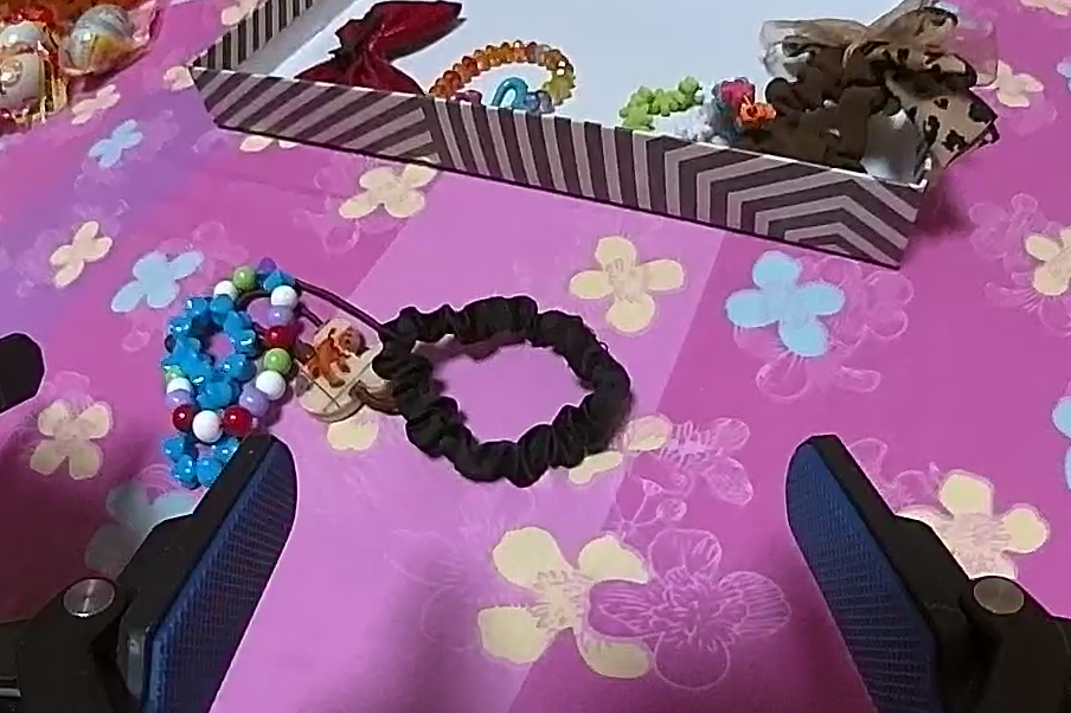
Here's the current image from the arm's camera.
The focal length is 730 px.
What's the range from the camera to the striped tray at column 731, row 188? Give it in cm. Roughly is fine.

~23cm.

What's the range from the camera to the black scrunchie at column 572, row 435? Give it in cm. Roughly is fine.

~19cm.

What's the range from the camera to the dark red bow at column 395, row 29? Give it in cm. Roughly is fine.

~36cm.

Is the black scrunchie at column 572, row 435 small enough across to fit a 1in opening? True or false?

False.

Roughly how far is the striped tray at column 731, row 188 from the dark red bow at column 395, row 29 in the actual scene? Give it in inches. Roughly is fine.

~8in.

